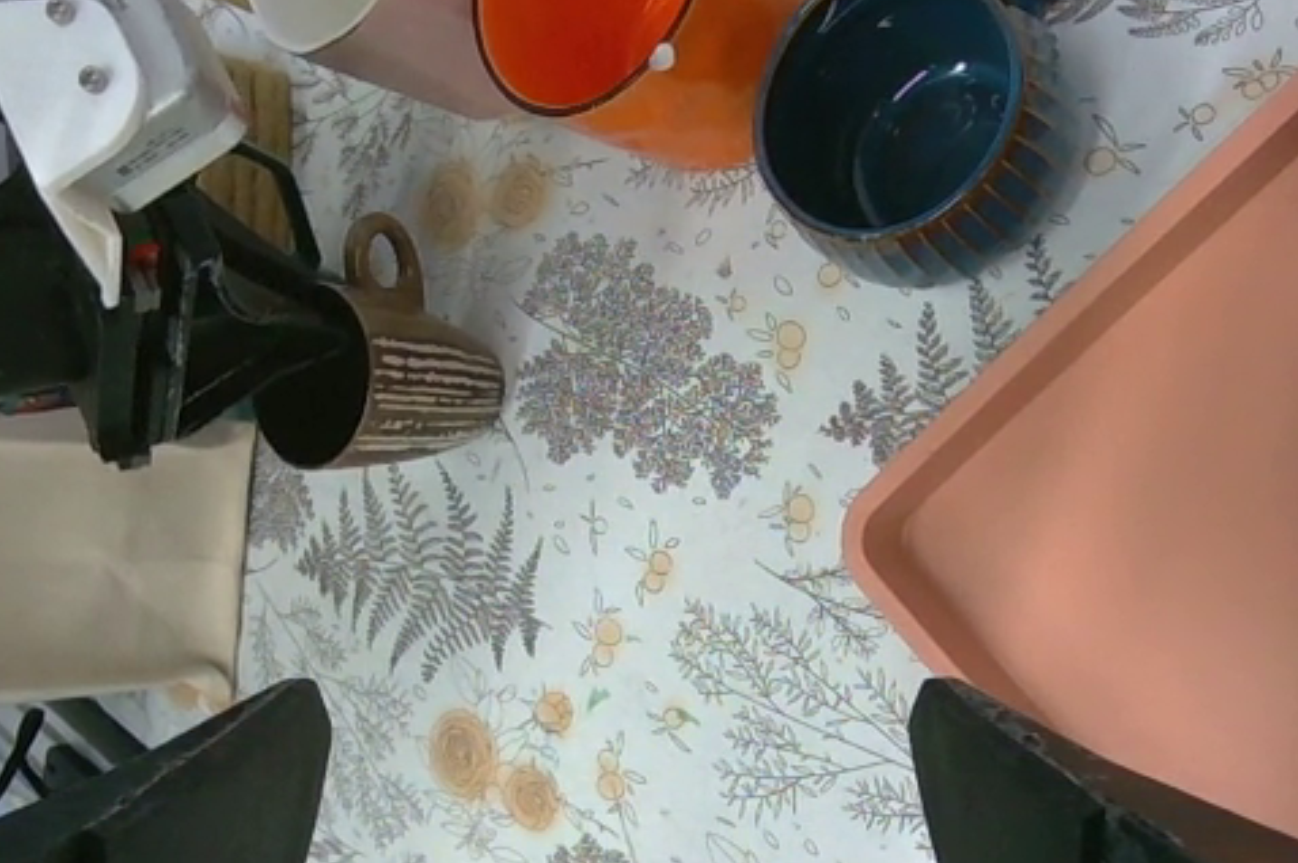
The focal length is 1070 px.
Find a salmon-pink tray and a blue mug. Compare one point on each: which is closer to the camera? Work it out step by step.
Salmon-pink tray: pixel (1130, 538), depth ≈ 29.4 cm
Blue mug: pixel (919, 137), depth ≈ 33.4 cm
Depths: 29.4 < 33.4
Closer: salmon-pink tray
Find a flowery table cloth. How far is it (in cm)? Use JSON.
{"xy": [623, 815], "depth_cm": 41.7}
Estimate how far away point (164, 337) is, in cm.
31.4
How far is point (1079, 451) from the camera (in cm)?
30.0
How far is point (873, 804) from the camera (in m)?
0.357
